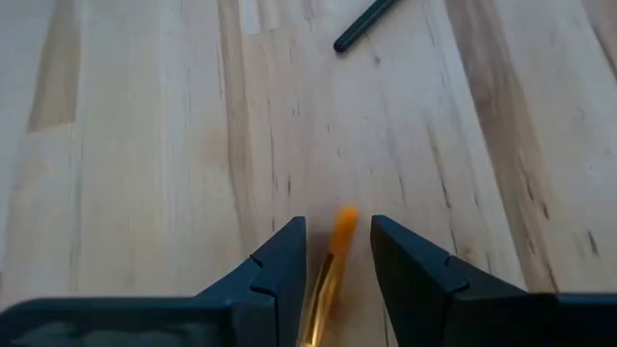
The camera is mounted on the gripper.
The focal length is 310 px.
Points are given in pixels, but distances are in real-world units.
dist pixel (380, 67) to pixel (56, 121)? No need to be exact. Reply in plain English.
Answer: In the real scene, pixel (380, 67) and pixel (56, 121) are separated by 165 mm, point to point.
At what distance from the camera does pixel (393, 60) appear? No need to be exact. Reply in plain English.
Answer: From the lens, pixel (393, 60) is about 124 mm away.
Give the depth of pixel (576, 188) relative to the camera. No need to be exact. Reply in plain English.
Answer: The distance from the camera to pixel (576, 188) is 100 mm.
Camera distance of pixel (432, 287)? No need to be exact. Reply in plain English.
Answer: Seen from the camera, pixel (432, 287) lies at a depth of 63 mm.
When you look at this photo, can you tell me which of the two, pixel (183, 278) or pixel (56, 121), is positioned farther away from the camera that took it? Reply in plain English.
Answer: Of pixel (183, 278) and pixel (56, 121), the camera is farther from pixel (56, 121).
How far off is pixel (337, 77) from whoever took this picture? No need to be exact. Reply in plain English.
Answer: The depth of pixel (337, 77) is 128 mm.
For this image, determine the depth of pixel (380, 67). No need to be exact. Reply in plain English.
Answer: Pixel (380, 67) has a depth from the camera of 125 mm.
